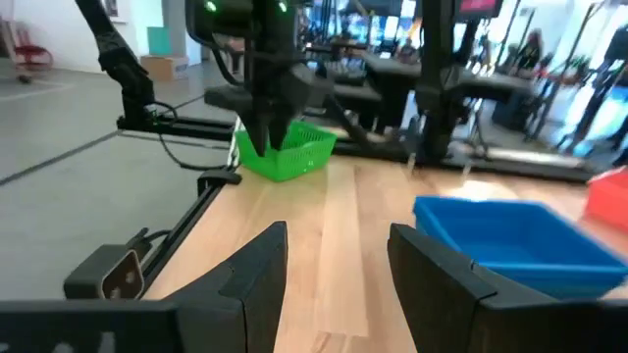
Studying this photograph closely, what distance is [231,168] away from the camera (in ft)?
1.711

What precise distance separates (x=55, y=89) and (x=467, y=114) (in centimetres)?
493.8

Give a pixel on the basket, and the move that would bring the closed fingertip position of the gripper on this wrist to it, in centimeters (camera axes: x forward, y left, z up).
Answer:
[289, 155], offset (36.7, 4.3, 5.3)

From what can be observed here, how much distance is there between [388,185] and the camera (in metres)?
0.522

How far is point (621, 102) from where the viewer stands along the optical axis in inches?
127.15

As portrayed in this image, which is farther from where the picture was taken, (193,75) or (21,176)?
(193,75)

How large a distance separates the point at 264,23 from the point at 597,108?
4.310 metres

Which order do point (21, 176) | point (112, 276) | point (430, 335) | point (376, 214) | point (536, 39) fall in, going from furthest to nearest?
point (536, 39) > point (21, 176) > point (376, 214) > point (112, 276) > point (430, 335)

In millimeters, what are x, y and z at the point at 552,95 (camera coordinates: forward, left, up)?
(3541, -2708, 935)

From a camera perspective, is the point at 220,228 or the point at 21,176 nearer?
the point at 220,228

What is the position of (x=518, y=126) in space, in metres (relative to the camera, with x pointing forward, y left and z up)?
(3.733, -2.443, 0.624)

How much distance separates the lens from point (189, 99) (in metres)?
3.856

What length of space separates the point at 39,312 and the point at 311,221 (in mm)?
372

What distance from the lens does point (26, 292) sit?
123.0cm

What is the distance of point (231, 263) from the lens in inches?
2.89

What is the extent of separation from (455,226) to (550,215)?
10.2cm

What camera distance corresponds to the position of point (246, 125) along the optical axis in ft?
1.372

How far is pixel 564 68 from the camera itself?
3.530m
